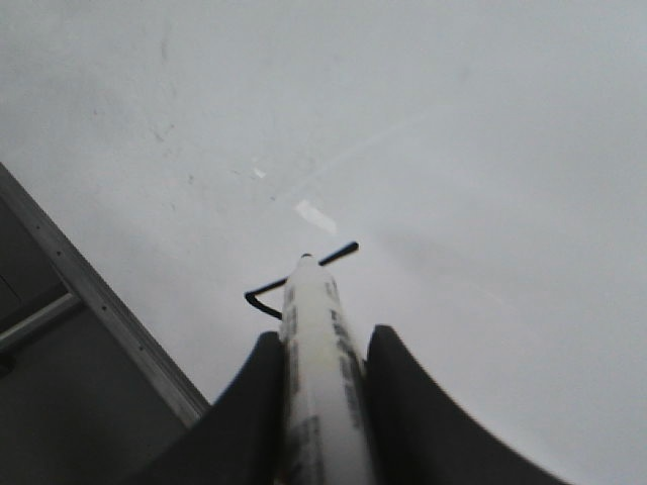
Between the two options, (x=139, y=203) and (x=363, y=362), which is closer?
(x=363, y=362)

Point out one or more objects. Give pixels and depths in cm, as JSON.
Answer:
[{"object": "white marker", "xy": [315, 363], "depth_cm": 9.2}]

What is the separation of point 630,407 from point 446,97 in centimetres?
13.1

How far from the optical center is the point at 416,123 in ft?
0.693

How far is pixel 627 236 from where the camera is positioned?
169mm

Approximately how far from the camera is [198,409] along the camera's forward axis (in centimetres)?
25.1

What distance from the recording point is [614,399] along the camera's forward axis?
166mm

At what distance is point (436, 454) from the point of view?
0.215 ft

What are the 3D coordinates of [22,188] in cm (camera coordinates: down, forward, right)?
(-3.1, 36.0, -22.0)

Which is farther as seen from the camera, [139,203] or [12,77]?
[12,77]

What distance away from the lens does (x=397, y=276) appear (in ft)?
0.682

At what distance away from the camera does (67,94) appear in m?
0.345

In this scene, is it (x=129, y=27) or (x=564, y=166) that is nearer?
(x=564, y=166)

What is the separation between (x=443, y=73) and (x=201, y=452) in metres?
0.182

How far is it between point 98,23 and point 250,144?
0.166m

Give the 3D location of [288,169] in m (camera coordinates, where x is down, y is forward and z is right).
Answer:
(-0.031, 0.243, -0.019)

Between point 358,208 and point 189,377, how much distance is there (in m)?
0.129

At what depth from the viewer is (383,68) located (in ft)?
0.728
